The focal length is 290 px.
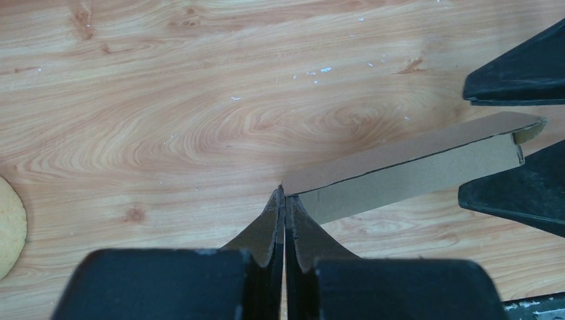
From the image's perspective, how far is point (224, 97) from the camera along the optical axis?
0.786ft

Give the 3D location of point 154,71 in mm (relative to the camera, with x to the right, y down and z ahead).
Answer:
(-112, -77, 240)

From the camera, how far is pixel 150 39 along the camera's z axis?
242 mm

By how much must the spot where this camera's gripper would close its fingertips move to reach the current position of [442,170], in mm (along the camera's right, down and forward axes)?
(76, -14, -11)

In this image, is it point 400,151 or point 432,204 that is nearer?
point 400,151

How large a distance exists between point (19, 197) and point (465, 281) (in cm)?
31.3

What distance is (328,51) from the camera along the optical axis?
0.794 ft

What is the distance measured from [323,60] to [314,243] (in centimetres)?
19.4

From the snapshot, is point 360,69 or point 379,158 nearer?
point 379,158

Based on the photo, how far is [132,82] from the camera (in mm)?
240

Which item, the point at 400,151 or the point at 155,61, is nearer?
the point at 400,151

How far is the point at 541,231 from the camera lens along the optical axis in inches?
9.24

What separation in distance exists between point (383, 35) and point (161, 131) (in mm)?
203

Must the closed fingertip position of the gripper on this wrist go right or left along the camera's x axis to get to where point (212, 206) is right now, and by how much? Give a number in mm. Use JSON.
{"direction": "left", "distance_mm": 59}

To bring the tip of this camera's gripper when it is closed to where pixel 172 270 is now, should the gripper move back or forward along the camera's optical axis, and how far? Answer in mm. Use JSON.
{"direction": "back", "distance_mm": 118}

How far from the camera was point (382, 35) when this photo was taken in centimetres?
24.3

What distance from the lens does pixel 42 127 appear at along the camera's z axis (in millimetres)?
237

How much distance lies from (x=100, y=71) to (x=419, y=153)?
25.4 centimetres

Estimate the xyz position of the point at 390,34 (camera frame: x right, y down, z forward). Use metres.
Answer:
(0.087, -0.109, 0.243)

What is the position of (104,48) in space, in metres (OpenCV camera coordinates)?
(-0.155, -0.097, 0.241)

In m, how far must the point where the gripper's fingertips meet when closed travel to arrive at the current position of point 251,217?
0.093

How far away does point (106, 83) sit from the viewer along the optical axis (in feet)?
0.786

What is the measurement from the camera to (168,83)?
0.787 feet

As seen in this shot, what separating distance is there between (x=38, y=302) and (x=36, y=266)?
0.093 feet

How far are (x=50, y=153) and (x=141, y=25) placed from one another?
0.131m
